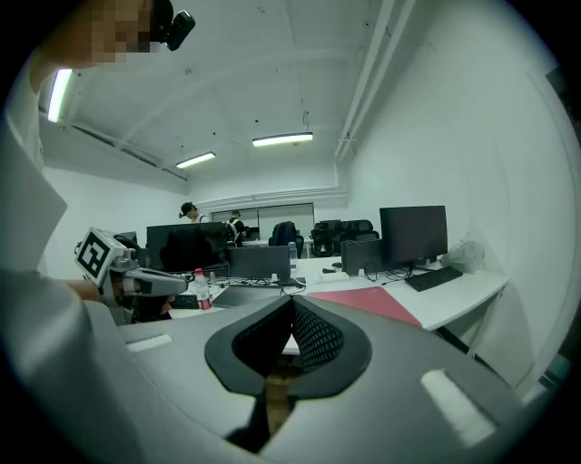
[INFO] pink mat in frame: Yes
[INFO] range to the surface at (320, 132): 2.84 m
